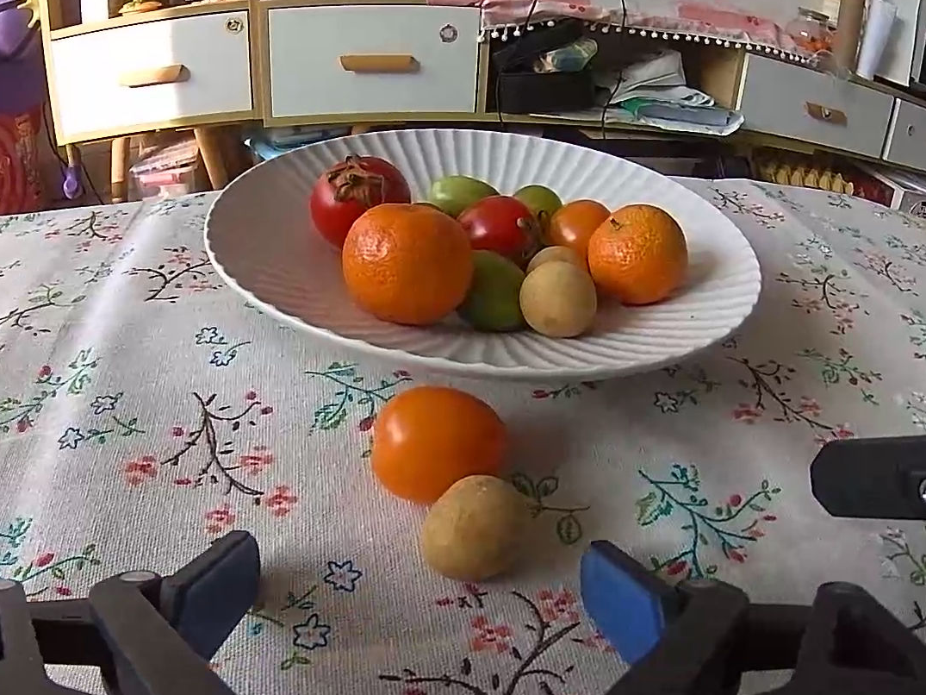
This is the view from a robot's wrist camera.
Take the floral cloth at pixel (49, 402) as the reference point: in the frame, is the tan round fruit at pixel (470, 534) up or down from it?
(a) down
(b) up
a
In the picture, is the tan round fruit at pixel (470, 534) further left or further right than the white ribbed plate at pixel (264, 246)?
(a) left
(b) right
b
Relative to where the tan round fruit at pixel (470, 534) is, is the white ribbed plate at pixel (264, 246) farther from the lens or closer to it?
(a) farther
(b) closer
a
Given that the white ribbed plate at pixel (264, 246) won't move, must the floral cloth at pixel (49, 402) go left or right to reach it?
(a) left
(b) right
b
